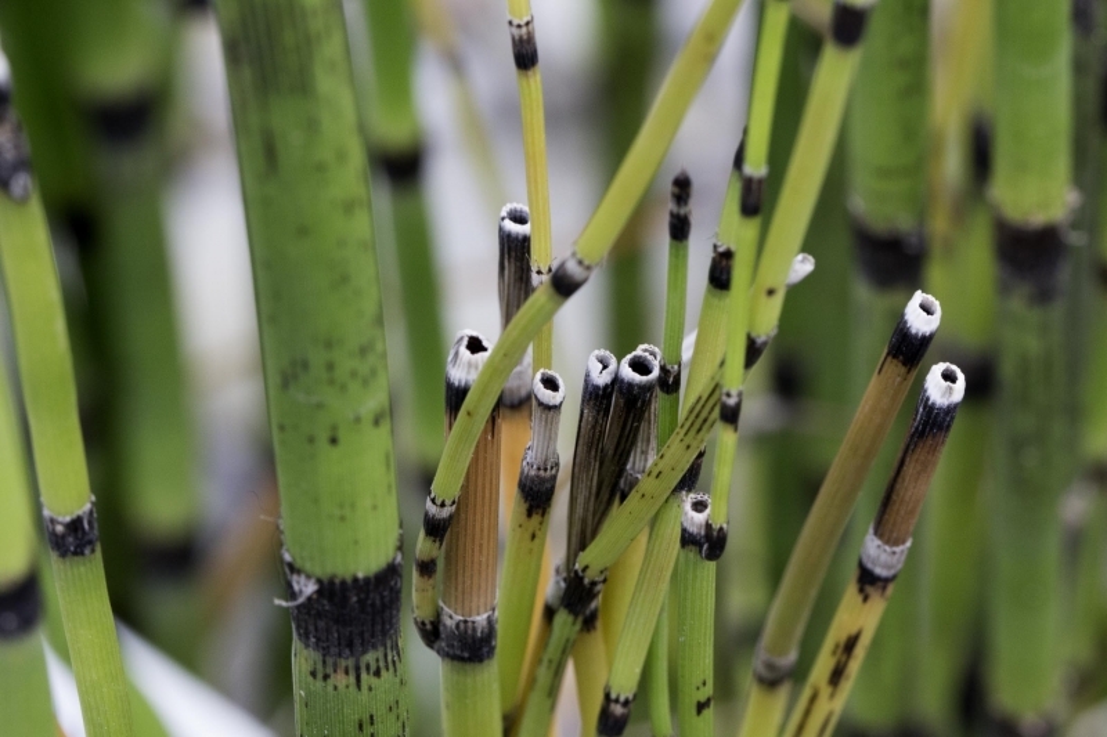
The distance from the camera to the horsetail plant @ (529, 535) comes out to 6.5 inches.
The camera is separated from the point at (307, 365) by 5.7 inches.
The camera is separated from the dark stem joint @ (345, 609) by 6.2 inches.
In this image, the depth of the point at (444, 596) is roughly 6.5 inches.
Of the point at (681, 548) and the point at (336, 69), the shallower in depth is the point at (336, 69).
A straight line from the point at (307, 365) to the point at (336, 69) would be 0.9 inches long.
